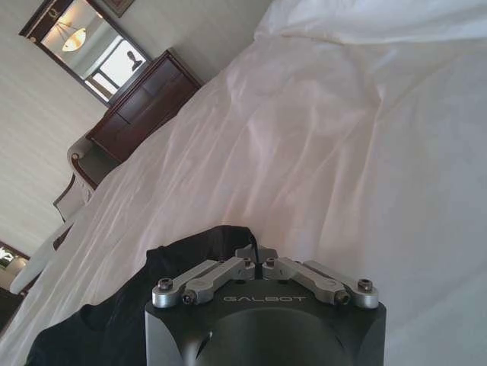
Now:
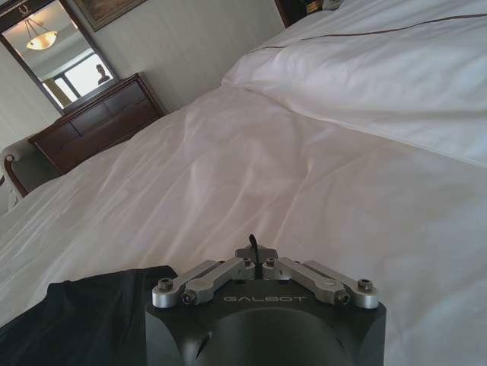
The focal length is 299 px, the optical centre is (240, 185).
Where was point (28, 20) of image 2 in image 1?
[58, 23]
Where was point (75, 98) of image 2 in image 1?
[115, 90]
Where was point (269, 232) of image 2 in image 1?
[352, 166]
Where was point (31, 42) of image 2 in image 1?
[65, 44]
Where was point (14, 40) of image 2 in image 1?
[52, 45]
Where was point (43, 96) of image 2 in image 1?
[88, 93]
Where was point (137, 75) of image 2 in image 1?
[167, 51]
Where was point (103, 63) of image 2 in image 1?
[133, 48]
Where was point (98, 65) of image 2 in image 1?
[128, 52]
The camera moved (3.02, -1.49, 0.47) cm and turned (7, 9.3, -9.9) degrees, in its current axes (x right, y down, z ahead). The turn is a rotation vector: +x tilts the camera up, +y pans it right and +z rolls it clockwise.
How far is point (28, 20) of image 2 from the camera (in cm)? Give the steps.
Match in image 1: (58, 23)
Lens distortion: small
With the camera's turn undone = (58, 23) rotated by (-7, -9.3, 9.9) degrees = (30, 19)
Parallax in x = 30 - 28 = 2 px, too small to triangulate
Depth ~ 265.7 cm
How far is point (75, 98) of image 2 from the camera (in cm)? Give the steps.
Match in image 1: (115, 90)
Lens distortion: small
With the camera's turn undone = (115, 90) rotated by (-7, -9.3, 9.9) degrees = (76, 98)
Parallax in x = 76 - 75 = 1 px, too small to triangulate
Depth ~ 297.8 cm
